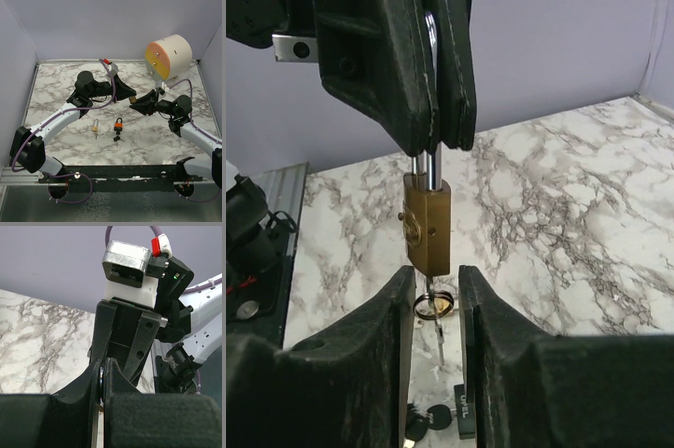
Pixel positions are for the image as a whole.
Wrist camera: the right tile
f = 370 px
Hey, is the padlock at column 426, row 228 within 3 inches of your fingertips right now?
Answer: Yes.
